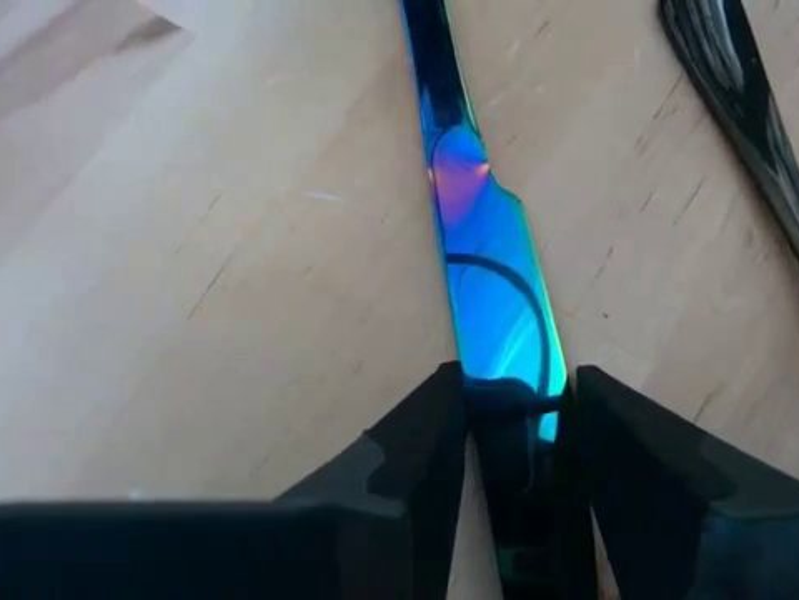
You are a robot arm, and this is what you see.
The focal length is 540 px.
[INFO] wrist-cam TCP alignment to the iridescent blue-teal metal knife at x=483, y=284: 0.3 inches to the left and 0.9 inches up
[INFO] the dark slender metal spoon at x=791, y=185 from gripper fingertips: 2.4 inches
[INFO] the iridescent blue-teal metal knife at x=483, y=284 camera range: 3.8 inches
